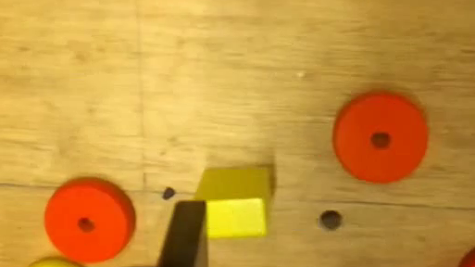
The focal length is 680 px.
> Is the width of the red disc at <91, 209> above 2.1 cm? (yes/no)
yes
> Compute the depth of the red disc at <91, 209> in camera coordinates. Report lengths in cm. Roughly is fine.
about 28 cm
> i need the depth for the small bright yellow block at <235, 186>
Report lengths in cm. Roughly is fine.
about 26 cm
